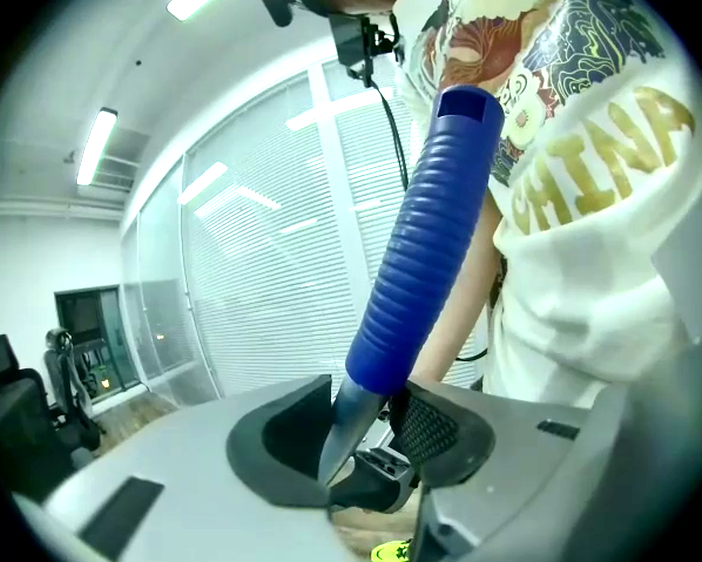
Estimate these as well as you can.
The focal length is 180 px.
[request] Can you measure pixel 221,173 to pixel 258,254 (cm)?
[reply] approximately 71.8 centimetres
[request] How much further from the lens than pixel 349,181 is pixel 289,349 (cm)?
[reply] approximately 13.1 centimetres
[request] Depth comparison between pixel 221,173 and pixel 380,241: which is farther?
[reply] pixel 221,173
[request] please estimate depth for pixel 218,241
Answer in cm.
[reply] approximately 98.2 centimetres
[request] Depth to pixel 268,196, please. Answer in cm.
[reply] approximately 87.7 centimetres
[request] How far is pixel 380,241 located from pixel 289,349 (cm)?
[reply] approximately 73.5 centimetres
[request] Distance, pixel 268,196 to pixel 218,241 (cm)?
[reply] approximately 45.7 centimetres
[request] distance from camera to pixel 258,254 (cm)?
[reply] approximately 90.9 centimetres
